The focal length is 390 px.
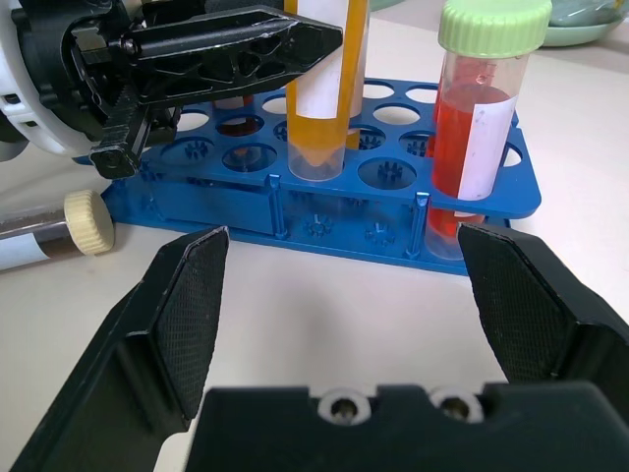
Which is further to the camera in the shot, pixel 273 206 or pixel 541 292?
pixel 273 206

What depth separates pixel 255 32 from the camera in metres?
0.129

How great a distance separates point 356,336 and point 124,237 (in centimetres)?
14.2

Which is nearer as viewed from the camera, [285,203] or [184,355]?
[184,355]

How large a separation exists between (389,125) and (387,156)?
0.109 ft

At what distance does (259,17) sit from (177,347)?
0.363 ft

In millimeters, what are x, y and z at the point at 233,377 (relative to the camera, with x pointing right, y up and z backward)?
(-31, -58, -157)

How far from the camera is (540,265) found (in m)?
0.072

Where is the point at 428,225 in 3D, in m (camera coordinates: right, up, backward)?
(0.057, 0.004, -0.188)

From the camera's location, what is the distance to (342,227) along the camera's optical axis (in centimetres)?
21.6

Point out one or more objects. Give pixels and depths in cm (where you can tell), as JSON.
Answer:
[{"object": "loose tube", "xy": [45, 234], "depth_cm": 19.1}, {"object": "blue rack", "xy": [324, 201]}]

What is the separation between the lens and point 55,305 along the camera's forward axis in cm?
18.7

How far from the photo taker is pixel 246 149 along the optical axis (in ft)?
0.694

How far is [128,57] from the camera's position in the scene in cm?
12.9

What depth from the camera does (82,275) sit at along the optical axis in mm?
200

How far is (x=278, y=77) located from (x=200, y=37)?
0.096 feet

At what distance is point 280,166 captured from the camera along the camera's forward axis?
0.633 ft

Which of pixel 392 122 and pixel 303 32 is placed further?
pixel 392 122
